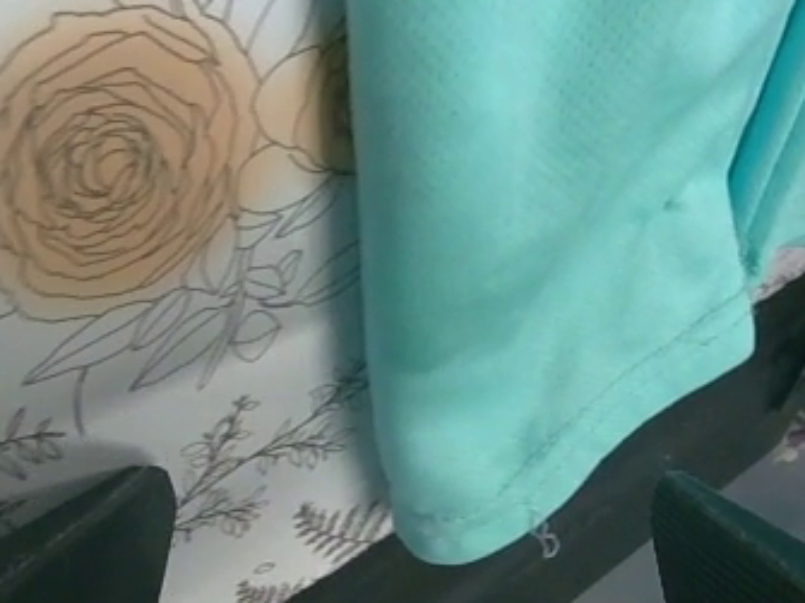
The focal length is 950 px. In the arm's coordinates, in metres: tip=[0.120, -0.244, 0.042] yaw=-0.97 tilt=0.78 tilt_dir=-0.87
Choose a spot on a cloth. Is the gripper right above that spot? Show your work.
Cloth: at (635, 3)
Going straight down, the gripper lands at: (288, 392)
Error right in the picture ~ 0.057 m
Error up in the picture ~ 0.057 m
Picture right, in the arm's axes = (cos(yaw), sin(yaw)) = (cos(-0.97), sin(-0.97)) = (0.565, -0.825)
Picture up, in the arm's axes = (-sin(yaw), cos(yaw)) = (0.825, 0.565)
Move = error right * picture right + error up * picture up = 0.057 * (0.565, -0.825) + 0.057 * (0.825, 0.565) = (0.079, -0.015) m
Target = tip + move = (0.120, -0.244) + (0.079, -0.015) = (0.199, -0.259) m
Distance to move = sqrt(0.079**2 + (-0.015)**2) = 0.080 m
Lined up (within 0.02 m)? 0.080 >= 0.02, so no
